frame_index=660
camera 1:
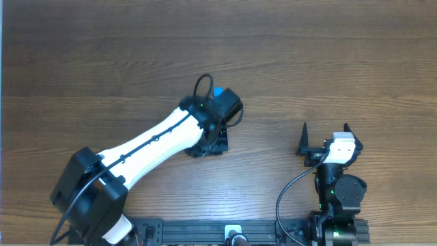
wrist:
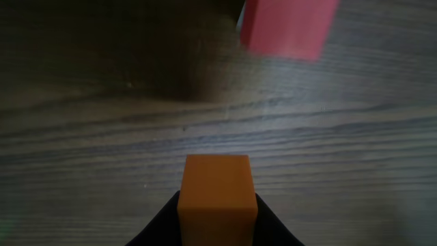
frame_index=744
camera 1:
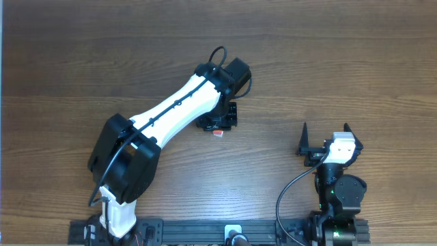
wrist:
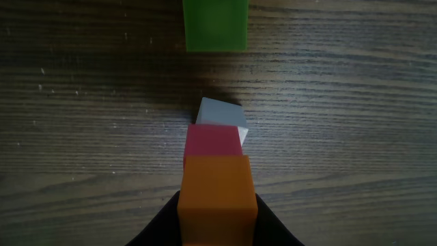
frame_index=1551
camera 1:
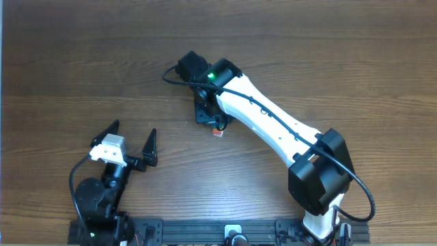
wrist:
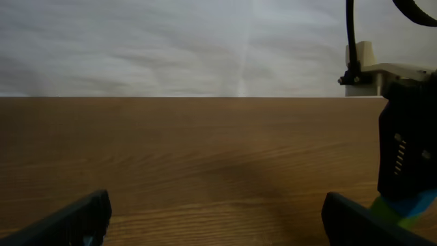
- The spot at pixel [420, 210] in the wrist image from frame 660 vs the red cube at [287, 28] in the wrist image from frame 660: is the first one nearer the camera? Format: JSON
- {"answer": false}
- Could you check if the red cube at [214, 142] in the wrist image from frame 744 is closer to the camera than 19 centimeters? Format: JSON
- {"answer": true}
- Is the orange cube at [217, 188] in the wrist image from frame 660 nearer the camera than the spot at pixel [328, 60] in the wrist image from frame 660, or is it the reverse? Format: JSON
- {"answer": "orange cube at [217, 188] in the wrist image from frame 660"}
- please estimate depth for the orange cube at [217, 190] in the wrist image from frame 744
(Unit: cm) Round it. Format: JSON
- {"answer_cm": 8}
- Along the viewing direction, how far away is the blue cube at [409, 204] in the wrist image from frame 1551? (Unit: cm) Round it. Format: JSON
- {"answer_cm": 20}
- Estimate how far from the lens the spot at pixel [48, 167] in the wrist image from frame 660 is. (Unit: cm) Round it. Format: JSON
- {"answer_cm": 16}
